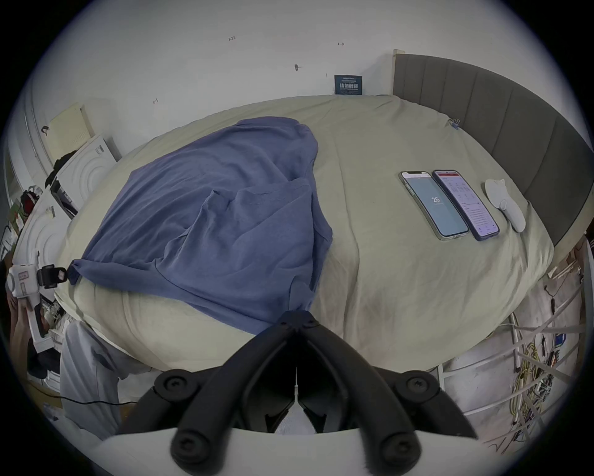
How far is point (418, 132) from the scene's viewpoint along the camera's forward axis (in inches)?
13.60

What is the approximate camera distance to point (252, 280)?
0.597 ft

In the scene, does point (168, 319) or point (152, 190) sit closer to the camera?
point (168, 319)

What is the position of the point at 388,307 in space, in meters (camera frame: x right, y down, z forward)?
(0.097, 0.074, 0.161)

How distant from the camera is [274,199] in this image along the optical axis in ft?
0.780

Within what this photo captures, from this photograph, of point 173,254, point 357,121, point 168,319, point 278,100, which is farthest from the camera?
point 278,100

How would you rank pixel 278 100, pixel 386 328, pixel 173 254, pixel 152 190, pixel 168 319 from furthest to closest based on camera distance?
pixel 278 100, pixel 152 190, pixel 173 254, pixel 168 319, pixel 386 328

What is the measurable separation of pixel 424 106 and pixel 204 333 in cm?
90.4

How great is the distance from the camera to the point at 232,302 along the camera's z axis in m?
0.173

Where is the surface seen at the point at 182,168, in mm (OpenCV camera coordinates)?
(-267, -162, 331)

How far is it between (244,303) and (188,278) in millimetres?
84

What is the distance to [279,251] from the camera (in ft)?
0.630

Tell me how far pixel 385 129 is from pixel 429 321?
44.2 centimetres

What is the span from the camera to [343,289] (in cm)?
17.5

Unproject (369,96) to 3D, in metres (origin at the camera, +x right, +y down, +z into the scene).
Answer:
(0.322, -0.631, 0.570)

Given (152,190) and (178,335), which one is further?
(152,190)

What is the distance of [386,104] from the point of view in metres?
0.476

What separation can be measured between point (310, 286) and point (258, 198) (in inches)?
5.57

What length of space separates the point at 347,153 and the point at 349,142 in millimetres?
52

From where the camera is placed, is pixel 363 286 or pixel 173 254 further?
pixel 173 254

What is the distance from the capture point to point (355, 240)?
20.2cm

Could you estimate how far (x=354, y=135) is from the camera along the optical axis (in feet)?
1.152

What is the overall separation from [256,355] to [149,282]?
0.236 meters
